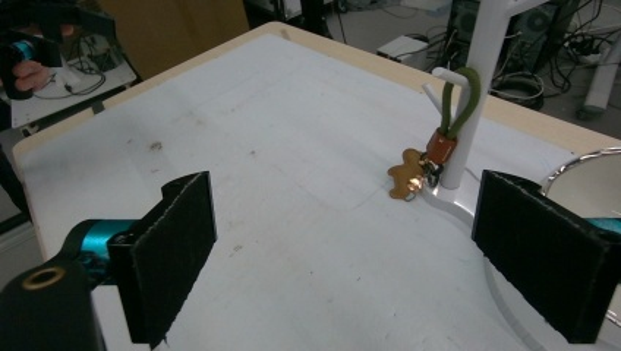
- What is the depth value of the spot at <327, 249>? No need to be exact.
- The camera is 0.3 m from the spot at <327, 249>.
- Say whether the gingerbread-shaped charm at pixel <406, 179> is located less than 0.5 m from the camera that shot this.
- Yes
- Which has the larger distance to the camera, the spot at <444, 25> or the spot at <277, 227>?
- I think the spot at <444, 25>.
